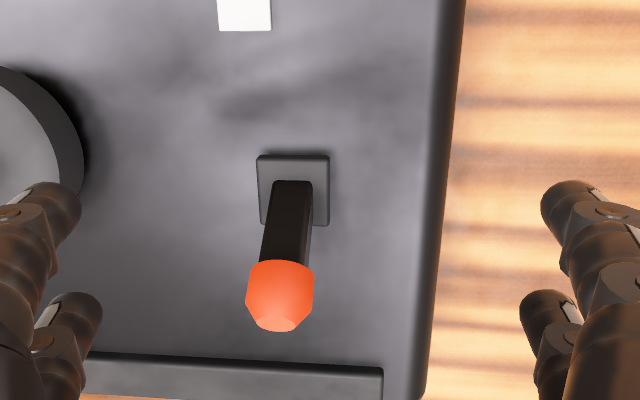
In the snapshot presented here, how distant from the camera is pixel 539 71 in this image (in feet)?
0.944

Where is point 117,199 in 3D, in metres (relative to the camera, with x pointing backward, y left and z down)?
(-0.238, 0.110, 0.000)

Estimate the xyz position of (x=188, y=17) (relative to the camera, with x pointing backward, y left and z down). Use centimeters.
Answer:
(-19.9, 6.0, -8.3)

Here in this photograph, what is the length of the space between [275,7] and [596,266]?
0.164 metres

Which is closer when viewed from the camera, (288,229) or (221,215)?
(288,229)

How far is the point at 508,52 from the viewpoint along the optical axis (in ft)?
0.935

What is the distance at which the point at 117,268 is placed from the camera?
0.837ft

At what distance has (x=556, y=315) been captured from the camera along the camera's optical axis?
0.127 metres

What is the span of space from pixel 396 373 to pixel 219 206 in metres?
0.146

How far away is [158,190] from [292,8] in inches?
4.55

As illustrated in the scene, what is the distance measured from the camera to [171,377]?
0.273 m

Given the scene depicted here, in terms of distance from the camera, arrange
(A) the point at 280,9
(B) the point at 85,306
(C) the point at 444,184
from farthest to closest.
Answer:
(C) the point at 444,184 > (A) the point at 280,9 > (B) the point at 85,306

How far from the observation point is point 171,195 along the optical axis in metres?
0.234

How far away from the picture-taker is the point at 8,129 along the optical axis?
196 mm

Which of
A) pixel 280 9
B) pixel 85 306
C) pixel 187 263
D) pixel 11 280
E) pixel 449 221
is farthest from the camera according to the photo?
pixel 449 221

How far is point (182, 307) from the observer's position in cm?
26.2

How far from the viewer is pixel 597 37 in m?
0.277

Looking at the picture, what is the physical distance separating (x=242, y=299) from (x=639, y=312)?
0.215m

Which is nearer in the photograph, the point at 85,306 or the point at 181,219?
the point at 85,306

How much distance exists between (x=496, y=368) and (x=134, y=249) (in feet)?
1.028

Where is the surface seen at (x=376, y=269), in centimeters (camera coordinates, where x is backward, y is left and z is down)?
(-24.0, -3.1, 3.8)

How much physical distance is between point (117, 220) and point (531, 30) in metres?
0.276

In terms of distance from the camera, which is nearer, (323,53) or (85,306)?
(85,306)
